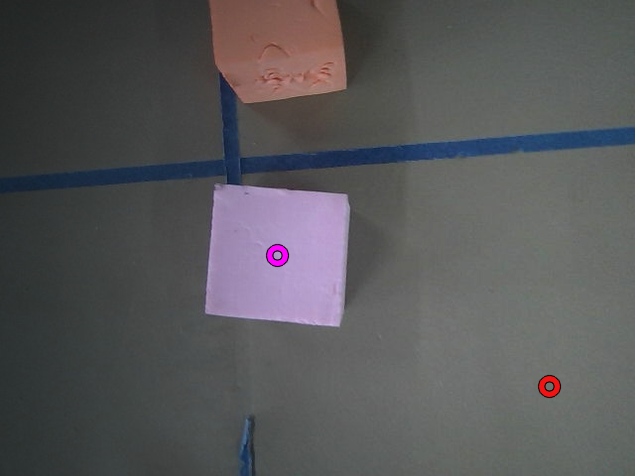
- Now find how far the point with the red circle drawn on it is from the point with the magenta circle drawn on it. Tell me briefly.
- My estimate is 6.7 in.
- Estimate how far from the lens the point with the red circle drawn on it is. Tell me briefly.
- 10.0 in.
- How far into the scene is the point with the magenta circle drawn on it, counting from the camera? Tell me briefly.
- The depth is 8.5 in.
